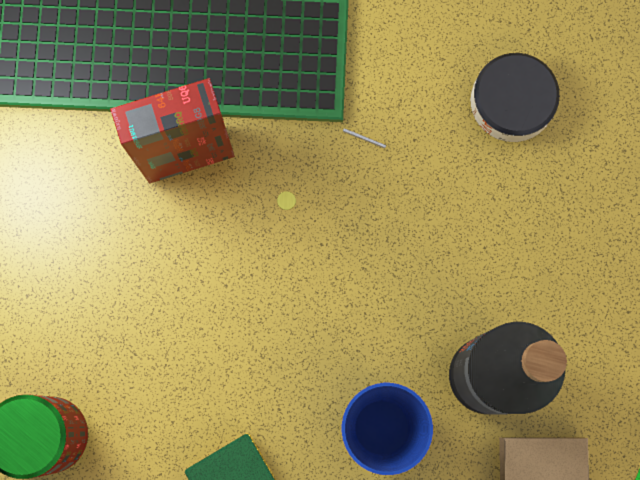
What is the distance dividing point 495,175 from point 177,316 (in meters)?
0.348

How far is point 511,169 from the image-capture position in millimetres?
1182

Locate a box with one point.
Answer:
(173, 131)

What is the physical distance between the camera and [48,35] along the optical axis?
46.66 inches

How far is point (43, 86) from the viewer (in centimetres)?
117.7

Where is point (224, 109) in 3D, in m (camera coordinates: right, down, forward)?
(-0.096, -0.131, 1.177)

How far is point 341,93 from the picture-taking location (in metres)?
1.179

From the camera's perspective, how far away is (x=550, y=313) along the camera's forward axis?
1.160 metres

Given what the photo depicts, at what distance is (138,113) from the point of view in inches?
39.87

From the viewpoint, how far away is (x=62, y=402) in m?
1.098

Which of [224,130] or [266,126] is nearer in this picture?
[224,130]

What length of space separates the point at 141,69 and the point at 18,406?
14.17 inches

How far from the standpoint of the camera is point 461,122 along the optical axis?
3.902 feet

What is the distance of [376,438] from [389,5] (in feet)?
1.444

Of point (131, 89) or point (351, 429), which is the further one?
point (131, 89)

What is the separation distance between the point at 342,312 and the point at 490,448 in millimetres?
195

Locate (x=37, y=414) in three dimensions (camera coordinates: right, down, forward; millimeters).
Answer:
(-250, 154, 1036)

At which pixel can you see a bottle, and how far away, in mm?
[508, 370], 919 mm

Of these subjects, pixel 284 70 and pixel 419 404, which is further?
pixel 284 70
